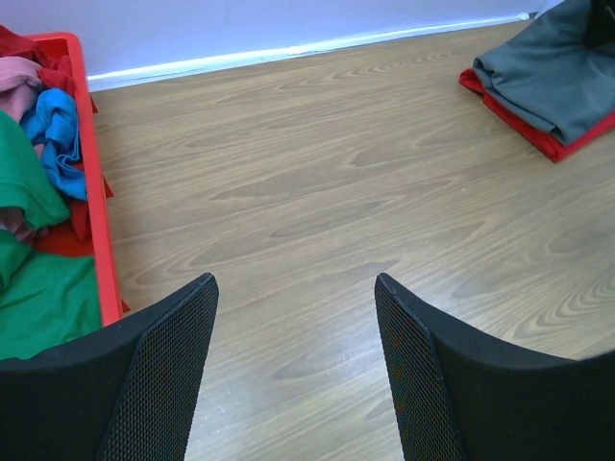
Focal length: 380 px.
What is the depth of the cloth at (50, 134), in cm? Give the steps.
Actual size: about 9.9 cm
Opposite edges: (45, 91), (57, 188)
Apparent size = sqrt((57 - 45)^2 + (188 - 91)^2) = 98 px
Depth = focal length * actual size / apparent size = 380 * 9.9 / 98 = 38.4 cm
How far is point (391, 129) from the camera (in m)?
0.55
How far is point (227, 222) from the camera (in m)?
0.44
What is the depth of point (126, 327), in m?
0.09
